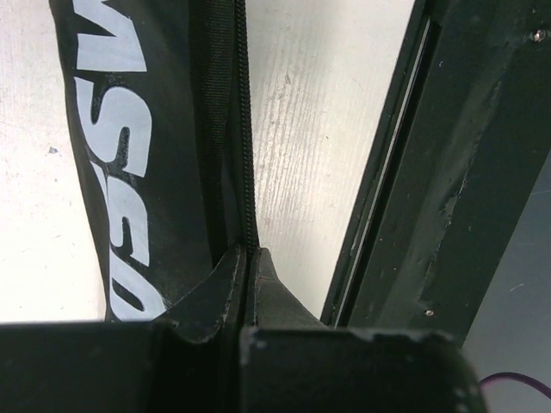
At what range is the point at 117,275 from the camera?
0.187m

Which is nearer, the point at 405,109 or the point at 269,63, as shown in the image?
the point at 269,63

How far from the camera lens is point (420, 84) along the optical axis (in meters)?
0.280

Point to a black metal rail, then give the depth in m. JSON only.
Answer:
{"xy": [461, 172], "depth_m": 0.311}

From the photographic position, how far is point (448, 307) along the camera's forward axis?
0.361 metres

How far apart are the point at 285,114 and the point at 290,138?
0.72 inches

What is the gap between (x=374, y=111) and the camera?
0.916ft

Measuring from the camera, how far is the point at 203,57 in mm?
134

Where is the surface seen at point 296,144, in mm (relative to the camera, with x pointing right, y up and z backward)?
(15, 45, -275)

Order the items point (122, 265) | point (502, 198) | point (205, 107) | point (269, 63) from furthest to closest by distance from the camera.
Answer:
point (502, 198) > point (269, 63) > point (122, 265) > point (205, 107)

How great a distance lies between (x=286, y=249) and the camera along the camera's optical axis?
0.998 feet

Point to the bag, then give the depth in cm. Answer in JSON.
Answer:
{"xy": [115, 129], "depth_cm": 16.9}

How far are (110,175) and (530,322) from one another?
43.3cm

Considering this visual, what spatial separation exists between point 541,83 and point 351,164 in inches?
6.41

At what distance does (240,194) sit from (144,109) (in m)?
0.060

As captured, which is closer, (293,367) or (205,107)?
(293,367)

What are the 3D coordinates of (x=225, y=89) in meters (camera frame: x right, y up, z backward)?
(-0.018, 0.042, -0.133)

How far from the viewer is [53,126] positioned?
235mm

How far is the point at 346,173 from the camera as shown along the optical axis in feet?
0.957
